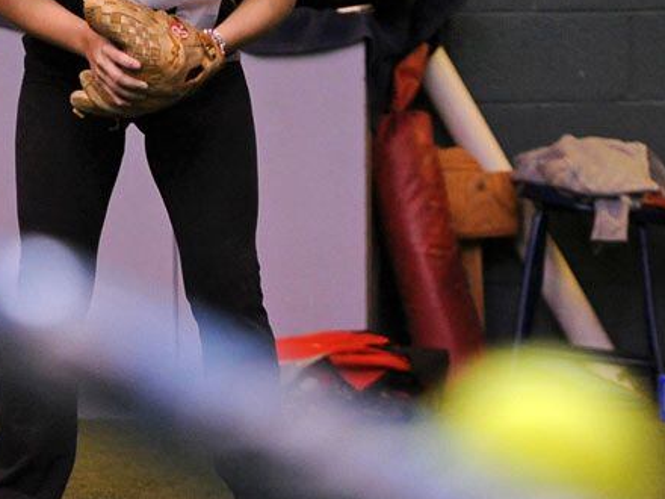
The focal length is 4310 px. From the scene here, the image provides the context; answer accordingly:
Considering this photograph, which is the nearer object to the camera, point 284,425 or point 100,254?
point 284,425

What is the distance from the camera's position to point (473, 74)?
485 inches

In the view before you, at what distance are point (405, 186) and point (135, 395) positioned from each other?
3.16ft

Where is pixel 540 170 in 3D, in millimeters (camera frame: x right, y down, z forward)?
(550, -210, 11449)

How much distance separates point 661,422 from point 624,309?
4.47ft

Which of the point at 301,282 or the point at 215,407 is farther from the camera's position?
the point at 301,282

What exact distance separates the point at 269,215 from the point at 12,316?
14.1ft

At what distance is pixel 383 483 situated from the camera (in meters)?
8.62

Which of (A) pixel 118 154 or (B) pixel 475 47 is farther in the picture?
(B) pixel 475 47

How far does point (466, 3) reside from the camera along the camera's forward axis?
12.2 metres

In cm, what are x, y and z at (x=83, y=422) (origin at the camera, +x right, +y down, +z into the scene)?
(-63, 44, 1096)

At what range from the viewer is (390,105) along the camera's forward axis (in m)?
11.7

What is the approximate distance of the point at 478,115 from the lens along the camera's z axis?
475 inches

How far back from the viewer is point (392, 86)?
1175cm

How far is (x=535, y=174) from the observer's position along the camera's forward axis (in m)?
11.5

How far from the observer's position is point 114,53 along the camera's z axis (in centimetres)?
626

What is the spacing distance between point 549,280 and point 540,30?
2.50ft

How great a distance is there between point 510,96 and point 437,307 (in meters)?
1.00

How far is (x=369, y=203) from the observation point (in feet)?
36.6

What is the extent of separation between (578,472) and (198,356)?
2.01 metres

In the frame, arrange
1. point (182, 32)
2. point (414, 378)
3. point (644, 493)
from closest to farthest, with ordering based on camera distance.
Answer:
1. point (182, 32)
2. point (644, 493)
3. point (414, 378)

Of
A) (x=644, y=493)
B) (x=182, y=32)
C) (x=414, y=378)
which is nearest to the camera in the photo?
(x=182, y=32)

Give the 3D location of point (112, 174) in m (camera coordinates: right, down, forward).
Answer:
(-0.35, -0.12, 6.87)
